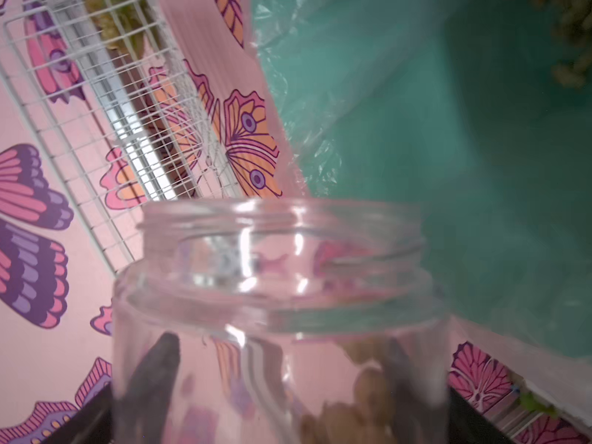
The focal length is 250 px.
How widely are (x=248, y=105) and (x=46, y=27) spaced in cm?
24.1

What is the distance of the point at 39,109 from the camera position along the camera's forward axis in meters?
0.269

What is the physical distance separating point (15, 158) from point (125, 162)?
0.117 meters

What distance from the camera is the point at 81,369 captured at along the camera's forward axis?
1.028ft

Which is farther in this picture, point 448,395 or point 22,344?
point 22,344

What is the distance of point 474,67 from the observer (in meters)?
0.256

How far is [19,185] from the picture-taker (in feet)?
0.896

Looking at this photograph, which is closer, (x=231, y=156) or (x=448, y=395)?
(x=448, y=395)

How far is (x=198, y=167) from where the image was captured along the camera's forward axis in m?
0.328

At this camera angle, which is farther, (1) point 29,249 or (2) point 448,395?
(1) point 29,249

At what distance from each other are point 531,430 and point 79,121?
856 mm

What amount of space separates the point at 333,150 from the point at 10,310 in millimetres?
423

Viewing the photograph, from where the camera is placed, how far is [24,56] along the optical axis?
0.259 metres

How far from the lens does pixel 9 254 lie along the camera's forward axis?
0.278 meters

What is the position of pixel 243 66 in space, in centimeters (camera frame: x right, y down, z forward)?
(-7.2, -19.7, 32.8)

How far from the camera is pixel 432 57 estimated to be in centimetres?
23.9

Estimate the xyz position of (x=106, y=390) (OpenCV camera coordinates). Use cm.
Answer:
(-5.5, 4.6, 7.0)
